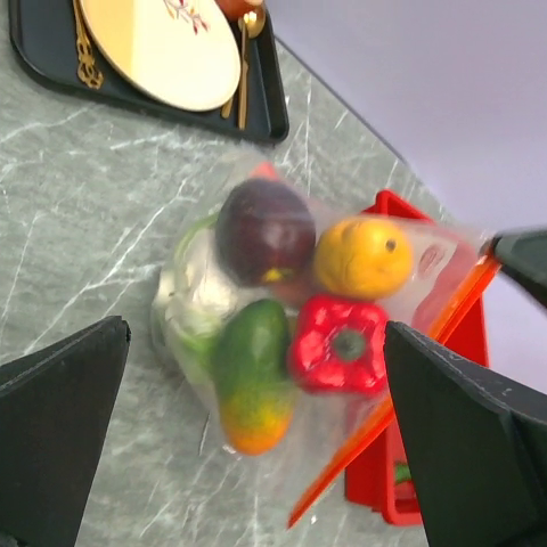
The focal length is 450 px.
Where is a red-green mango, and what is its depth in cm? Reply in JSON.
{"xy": [250, 388], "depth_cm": 31.6}
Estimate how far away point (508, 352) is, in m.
0.91
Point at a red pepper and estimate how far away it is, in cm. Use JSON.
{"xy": [337, 344], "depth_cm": 29.6}
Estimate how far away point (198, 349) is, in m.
0.34
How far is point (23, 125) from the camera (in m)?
0.40
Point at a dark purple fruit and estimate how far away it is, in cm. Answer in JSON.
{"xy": [266, 231], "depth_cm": 31.7}
